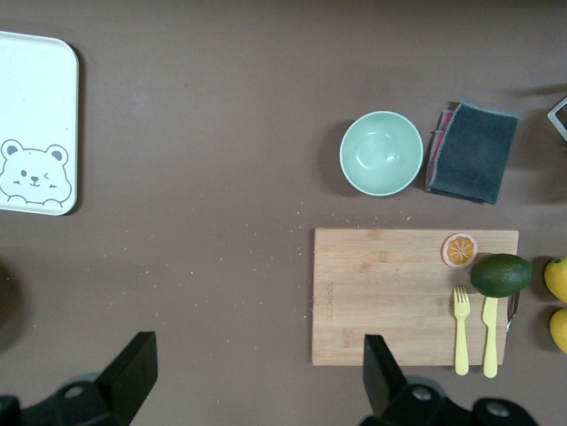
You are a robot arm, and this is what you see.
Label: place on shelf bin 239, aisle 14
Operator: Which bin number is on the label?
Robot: Bin 239
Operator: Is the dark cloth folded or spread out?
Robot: Folded
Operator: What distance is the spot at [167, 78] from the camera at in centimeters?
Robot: 54 centimetres.
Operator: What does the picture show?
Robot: A tabletop seen from above with a wooden cutting board holding an avocado, a citrus slice and yellow cutlery, alongside a green bowl, a dark cloth, a white bear-print tray, some yellow fruit and black gripper parts.
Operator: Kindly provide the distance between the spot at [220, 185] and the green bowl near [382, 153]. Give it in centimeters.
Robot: 26 centimetres.
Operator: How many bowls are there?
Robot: One
